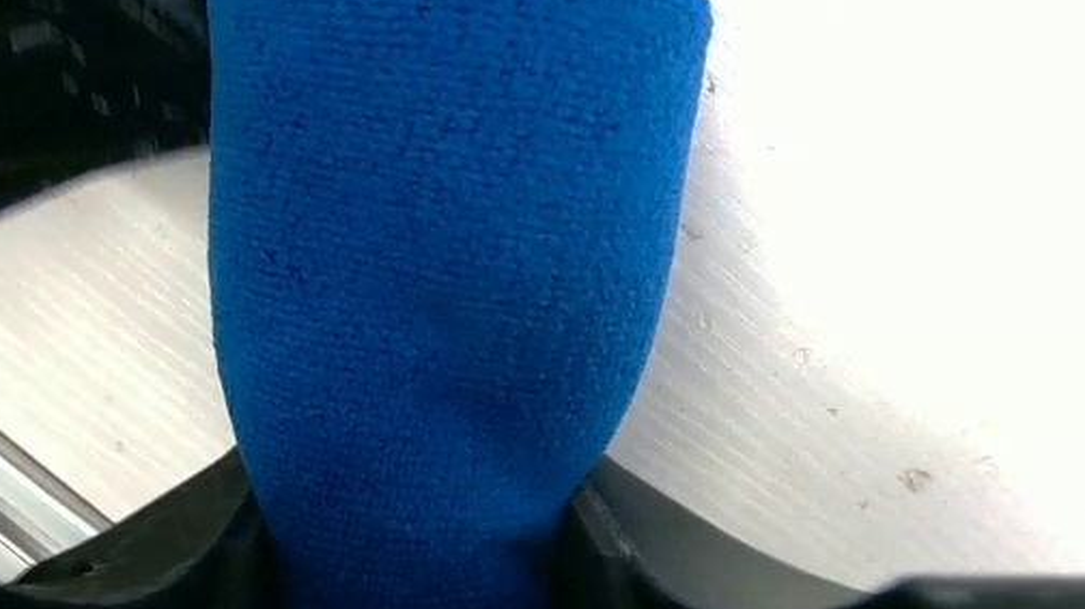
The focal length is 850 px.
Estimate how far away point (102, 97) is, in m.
0.114
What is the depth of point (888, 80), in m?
0.128
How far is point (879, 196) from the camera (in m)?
0.133
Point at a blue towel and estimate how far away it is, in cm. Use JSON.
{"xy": [463, 24], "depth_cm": 7.7}
